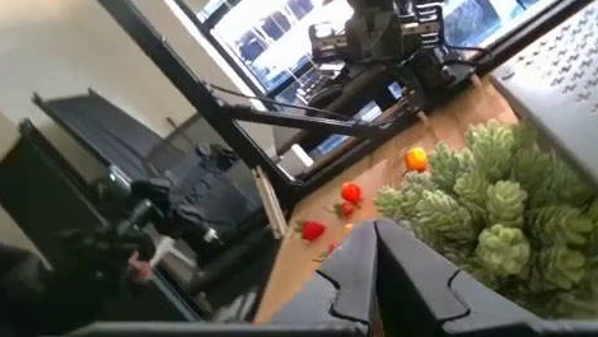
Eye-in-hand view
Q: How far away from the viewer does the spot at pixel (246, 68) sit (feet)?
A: 13.3 ft
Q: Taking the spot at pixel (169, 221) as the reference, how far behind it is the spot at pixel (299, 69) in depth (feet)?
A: 10.1 ft
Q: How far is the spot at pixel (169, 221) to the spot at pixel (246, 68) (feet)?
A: 11.0 ft
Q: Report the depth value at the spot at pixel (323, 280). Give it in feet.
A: 0.2 ft
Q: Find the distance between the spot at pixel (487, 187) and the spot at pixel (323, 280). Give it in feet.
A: 0.5 ft
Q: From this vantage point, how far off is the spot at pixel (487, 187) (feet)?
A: 0.6 ft
